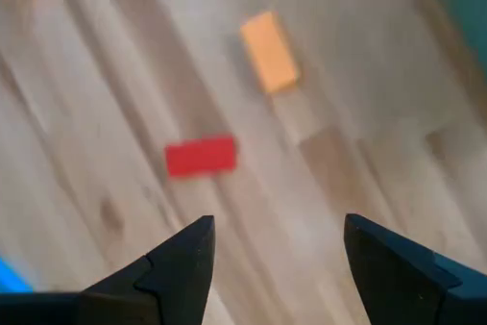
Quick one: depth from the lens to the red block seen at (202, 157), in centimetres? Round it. 29 centimetres.
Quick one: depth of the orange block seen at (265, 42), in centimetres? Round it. 25 centimetres.
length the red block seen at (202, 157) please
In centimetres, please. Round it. 7 centimetres.
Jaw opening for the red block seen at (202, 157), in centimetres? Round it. 3 centimetres.
